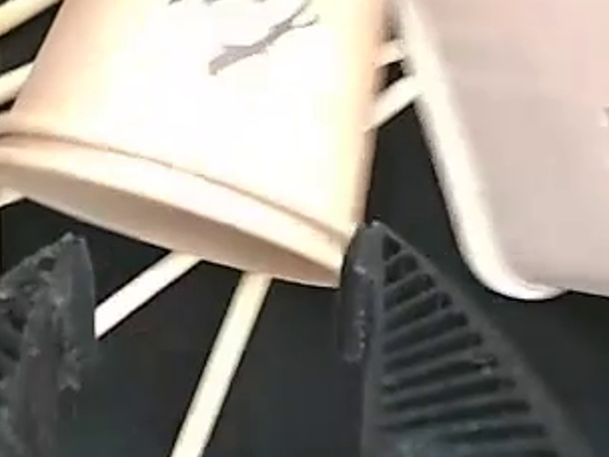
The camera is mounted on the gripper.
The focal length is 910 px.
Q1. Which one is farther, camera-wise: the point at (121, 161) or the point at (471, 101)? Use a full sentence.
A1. Given the point at (121, 161) and the point at (471, 101), the farther one from the lens is the point at (471, 101).

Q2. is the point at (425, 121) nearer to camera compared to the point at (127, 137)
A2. no

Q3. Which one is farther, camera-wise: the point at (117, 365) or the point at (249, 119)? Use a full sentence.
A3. Looking at the point at (117, 365) and the point at (249, 119), the one further back is the point at (117, 365).

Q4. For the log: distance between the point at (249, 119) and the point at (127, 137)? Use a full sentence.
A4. The vector from the point at (249, 119) to the point at (127, 137) has a length of 2.1 centimeters.

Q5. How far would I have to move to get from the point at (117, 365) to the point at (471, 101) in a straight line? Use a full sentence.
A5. From the point at (117, 365) to the point at (471, 101) it is 11.2 centimeters.

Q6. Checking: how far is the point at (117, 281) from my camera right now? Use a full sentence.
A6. From the viewpoint of this photo, the point at (117, 281) is 22.6 centimeters away.

